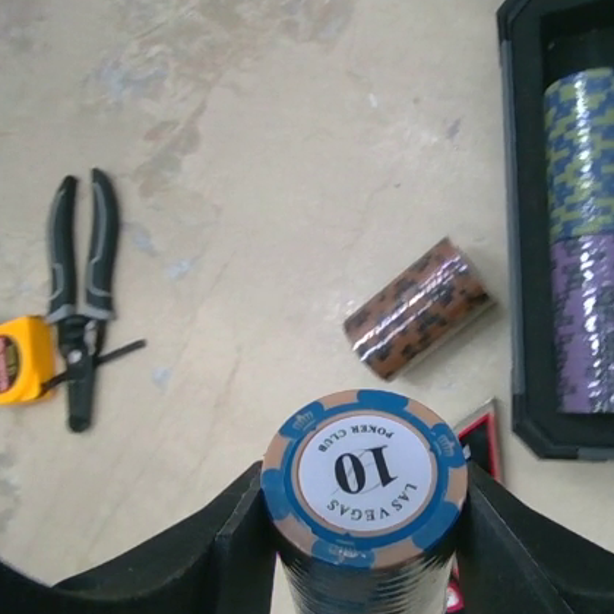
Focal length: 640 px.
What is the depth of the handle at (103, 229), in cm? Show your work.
Actual span ≈ 9.7 cm
Edge pixels: (99, 319), (106, 176)
Span in the image = √((106 − 99)² + (319 − 176)²) = 143 px
Distance = focal length × actual span ÷ span in the image = 640 × 9.7 ÷ 143 = 43.4 cm
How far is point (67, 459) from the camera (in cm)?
42.6
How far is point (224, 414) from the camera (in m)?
0.38
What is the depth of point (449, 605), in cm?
31.0
